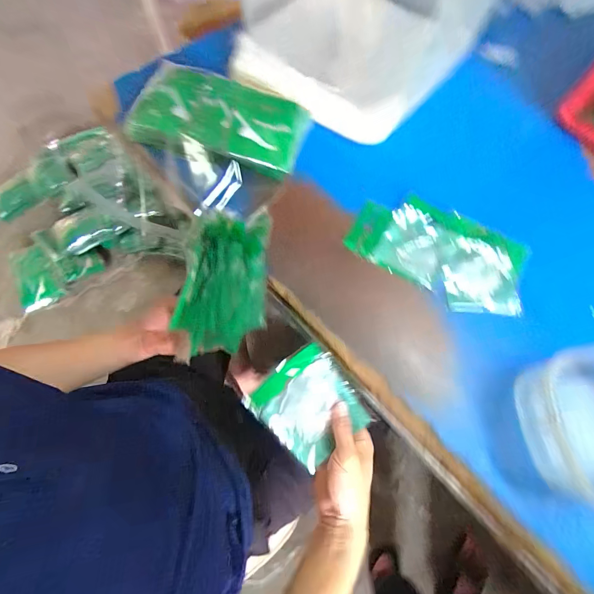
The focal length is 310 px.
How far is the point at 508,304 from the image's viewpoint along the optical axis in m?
0.445

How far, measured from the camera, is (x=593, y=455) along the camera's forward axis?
15.38 inches

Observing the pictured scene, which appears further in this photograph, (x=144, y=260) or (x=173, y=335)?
(x=144, y=260)

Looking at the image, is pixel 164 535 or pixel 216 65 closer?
pixel 164 535

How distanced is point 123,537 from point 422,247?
56.8 cm

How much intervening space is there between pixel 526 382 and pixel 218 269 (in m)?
0.445

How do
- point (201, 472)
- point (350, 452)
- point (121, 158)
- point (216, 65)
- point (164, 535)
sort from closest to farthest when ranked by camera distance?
point (350, 452) < point (164, 535) < point (201, 472) < point (216, 65) < point (121, 158)

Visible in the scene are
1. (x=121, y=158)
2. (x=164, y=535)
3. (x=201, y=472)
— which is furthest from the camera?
(x=121, y=158)

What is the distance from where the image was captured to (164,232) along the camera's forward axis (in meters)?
1.226

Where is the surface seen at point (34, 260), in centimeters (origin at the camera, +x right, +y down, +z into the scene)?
(-103.0, -14.1, 121.7)

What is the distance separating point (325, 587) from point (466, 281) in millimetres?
415

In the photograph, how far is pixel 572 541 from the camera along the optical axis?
1.190ft

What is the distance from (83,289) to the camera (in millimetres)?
1190

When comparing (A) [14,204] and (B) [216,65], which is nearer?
(B) [216,65]

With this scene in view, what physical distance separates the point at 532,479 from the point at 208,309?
0.470 m

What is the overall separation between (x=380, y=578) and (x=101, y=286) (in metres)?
1.371

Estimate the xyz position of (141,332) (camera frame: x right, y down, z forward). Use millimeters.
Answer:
(-217, 49, 432)

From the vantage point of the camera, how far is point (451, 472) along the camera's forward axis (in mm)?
378

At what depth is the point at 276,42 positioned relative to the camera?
61.1 cm

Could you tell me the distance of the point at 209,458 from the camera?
1.550ft

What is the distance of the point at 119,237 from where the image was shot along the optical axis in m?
1.203

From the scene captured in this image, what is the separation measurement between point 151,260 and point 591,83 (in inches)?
51.73

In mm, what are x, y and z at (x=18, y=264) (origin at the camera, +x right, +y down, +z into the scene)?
(-1121, -130, 1249)
